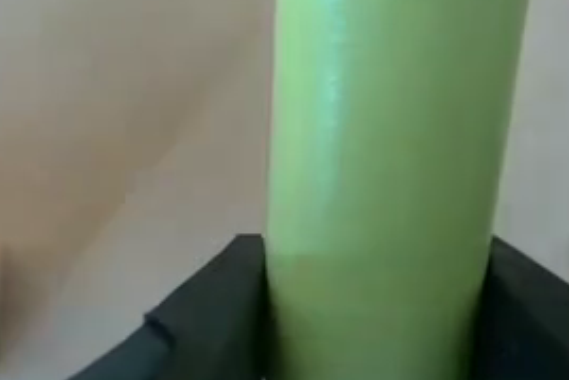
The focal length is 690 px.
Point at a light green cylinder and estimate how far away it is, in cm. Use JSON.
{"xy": [402, 9], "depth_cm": 7.1}
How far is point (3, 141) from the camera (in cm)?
14.0
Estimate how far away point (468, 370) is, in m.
0.09
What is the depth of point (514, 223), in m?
0.17
